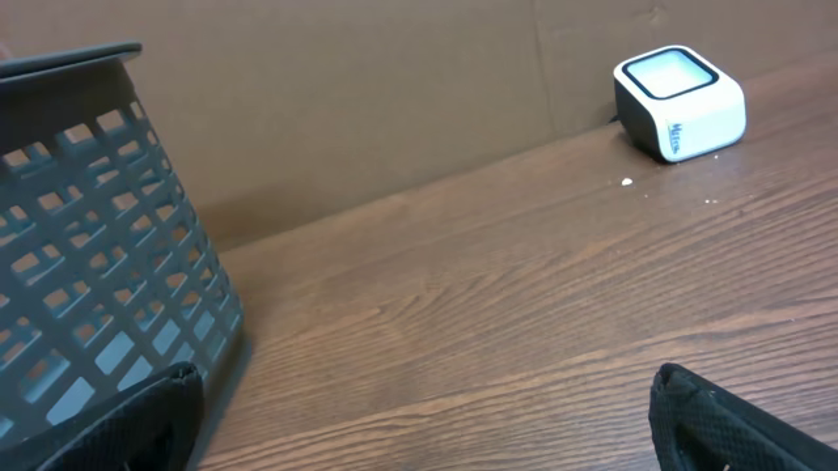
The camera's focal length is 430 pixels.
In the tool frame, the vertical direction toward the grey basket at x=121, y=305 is down.
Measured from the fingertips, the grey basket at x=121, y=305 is 257 millimeters away.
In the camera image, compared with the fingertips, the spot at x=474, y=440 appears lower.
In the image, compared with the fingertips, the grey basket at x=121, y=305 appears higher.
